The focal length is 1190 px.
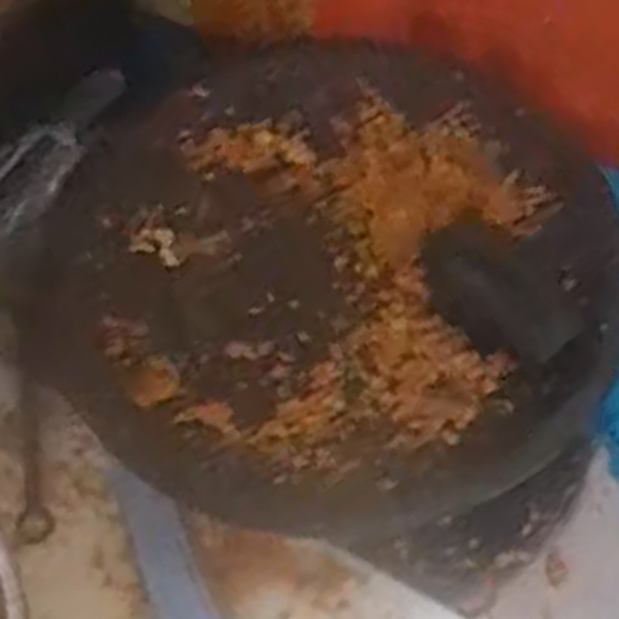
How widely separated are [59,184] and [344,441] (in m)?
0.239

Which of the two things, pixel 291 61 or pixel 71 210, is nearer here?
pixel 71 210

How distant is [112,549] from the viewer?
2.149 ft

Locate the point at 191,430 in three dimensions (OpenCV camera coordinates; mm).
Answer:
(-63, 65, 647)

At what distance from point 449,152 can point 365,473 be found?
0.232 m

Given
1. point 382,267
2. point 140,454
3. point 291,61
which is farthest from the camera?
point 291,61

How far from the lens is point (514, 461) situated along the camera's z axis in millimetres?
642

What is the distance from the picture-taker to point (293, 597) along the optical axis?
639mm

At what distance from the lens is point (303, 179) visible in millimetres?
759

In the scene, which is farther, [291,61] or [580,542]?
[291,61]

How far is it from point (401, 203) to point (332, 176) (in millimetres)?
51

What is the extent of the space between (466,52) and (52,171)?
355 millimetres

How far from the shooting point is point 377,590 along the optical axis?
641 millimetres

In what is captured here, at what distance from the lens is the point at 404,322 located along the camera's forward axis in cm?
68.8

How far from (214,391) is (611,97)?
453mm

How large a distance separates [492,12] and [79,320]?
1.327 feet

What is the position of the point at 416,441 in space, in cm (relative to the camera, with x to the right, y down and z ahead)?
(5.8, 7.1, 63.6)

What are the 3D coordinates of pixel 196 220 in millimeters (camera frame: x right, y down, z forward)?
(-68, -54, 730)

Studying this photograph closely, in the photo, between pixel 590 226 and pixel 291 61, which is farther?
pixel 291 61

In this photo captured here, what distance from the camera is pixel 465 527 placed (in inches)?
26.07

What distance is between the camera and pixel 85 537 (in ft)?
2.155

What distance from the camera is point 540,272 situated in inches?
26.73

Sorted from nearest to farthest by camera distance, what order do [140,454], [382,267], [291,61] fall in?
[140,454] → [382,267] → [291,61]
